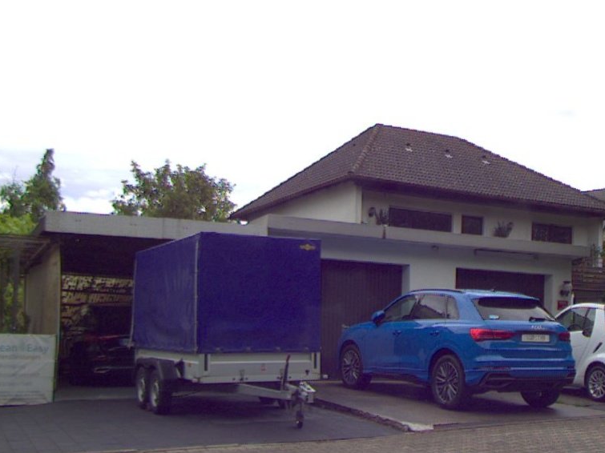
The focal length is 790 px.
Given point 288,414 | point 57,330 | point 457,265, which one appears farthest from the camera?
point 457,265

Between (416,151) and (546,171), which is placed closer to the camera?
(416,151)

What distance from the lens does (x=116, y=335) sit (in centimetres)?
1350

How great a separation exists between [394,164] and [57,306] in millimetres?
16080

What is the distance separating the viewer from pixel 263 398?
1107 centimetres

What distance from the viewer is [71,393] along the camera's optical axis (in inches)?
466

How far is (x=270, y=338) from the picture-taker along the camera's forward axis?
9623mm

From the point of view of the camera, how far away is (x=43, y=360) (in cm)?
1205

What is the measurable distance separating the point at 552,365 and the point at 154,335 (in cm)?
537

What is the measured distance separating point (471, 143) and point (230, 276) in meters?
24.8

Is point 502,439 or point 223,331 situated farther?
point 223,331

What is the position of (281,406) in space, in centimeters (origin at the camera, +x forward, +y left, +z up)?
(1037, 27, -229)

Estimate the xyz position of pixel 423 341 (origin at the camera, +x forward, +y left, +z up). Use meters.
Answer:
(10.76, -1.68, -1.53)

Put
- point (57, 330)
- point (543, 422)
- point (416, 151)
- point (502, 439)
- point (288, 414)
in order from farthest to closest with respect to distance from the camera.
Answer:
point (416, 151)
point (57, 330)
point (288, 414)
point (543, 422)
point (502, 439)

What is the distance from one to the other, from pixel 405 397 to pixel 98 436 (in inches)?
174

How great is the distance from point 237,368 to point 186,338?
2.39 ft

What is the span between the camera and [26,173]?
149 feet

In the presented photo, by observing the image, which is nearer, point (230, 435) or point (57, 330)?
point (230, 435)

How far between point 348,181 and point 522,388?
15322 mm

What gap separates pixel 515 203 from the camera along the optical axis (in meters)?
29.1

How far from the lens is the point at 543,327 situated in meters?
10.2

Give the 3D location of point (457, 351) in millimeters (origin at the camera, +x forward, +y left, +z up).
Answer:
(10022, -2027, -1562)

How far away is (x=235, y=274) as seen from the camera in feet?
31.3
